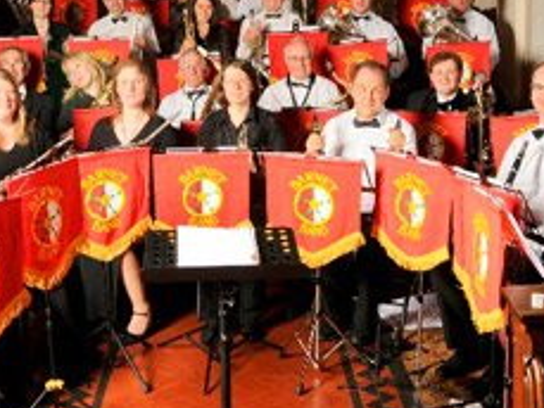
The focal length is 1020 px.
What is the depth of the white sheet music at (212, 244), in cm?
428.3
